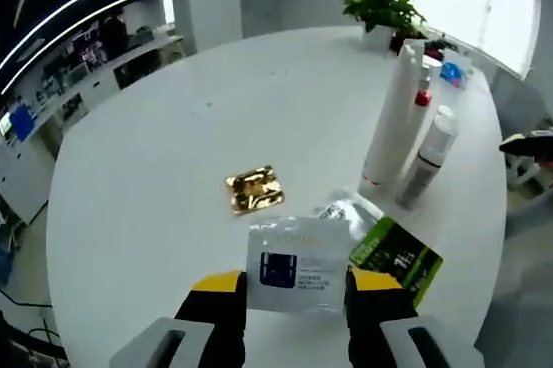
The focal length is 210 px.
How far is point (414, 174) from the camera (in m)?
0.196
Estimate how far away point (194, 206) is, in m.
0.248
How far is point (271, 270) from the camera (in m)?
0.127
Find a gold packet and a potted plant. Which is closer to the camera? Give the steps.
Gold packet: at (254, 188), depth: about 26.4 cm
Potted plant: at (394, 15), depth: about 56.8 cm
Compare the depths: 26.4 < 56.8
Closer: gold packet
